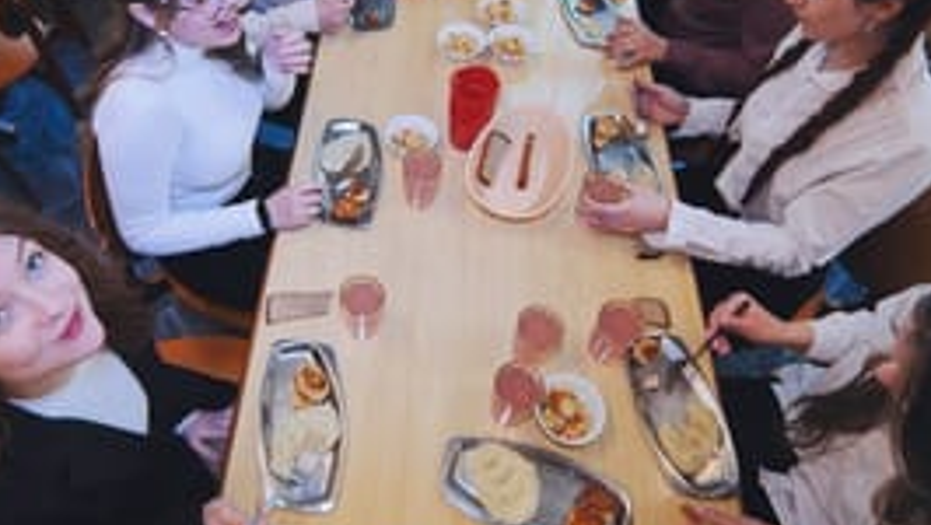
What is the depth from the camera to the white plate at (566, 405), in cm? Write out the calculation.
Opposite edges: (570, 372), (570, 448)
True size across the line of sight: about 13.9 cm
Size in the image = 448 - 372 = 76 px
Focal length: about 710 px
Distance = focal length * true size / size in the image = 710 * 13.9 / 76 = 129.9 cm
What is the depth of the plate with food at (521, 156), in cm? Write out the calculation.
Opposite edges: (520, 105), (520, 223)
True size across the line of sight: about 28.5 cm
Size in the image = 223 - 105 = 118 px
Distance = focal length * true size / size in the image = 710 * 28.5 / 118 = 171.5 cm
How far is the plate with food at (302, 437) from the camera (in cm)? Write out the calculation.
Opposite edges: (302, 340), (302, 511)
True size across the line of sight: about 30.8 cm
Size in the image = 511 - 340 = 171 px
Distance = focal length * true size / size in the image = 710 * 30.8 / 171 = 127.9 cm
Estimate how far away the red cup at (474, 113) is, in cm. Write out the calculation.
Opposite edges: (471, 63), (466, 151)
True size across the line of sight: about 21.4 cm
Size in the image = sqrt((471 - 466)^2 + (151 - 63)^2) = 88 px
Distance = focal length * true size / size in the image = 710 * 21.4 / 88 = 172.7 cm
